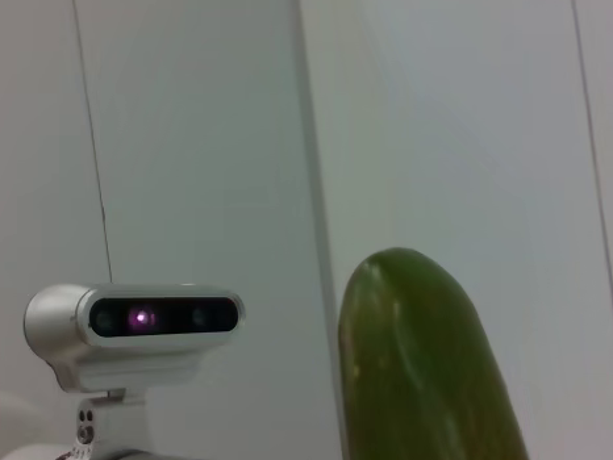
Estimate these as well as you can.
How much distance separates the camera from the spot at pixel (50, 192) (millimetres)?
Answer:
1192 millimetres.
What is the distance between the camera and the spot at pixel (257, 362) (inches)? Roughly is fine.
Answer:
49 inches.
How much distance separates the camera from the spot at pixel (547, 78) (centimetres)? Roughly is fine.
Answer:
57 centimetres.
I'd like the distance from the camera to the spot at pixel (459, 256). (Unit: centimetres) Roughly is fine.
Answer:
75 centimetres.
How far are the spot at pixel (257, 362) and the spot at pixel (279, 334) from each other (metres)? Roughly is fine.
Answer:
0.06 metres.
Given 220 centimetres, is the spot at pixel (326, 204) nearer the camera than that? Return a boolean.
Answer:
True
